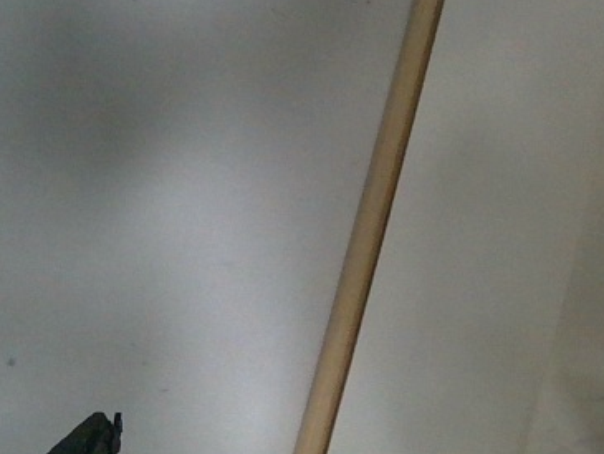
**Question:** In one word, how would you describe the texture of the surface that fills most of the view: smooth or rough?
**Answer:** Smooth

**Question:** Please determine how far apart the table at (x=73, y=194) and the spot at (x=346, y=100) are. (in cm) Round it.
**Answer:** 11 cm

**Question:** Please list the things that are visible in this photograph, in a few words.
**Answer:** A tan rod, a pale surface and a dark gripper tip.

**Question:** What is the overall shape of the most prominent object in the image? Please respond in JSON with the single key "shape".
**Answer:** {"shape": "long, thin and straight"}

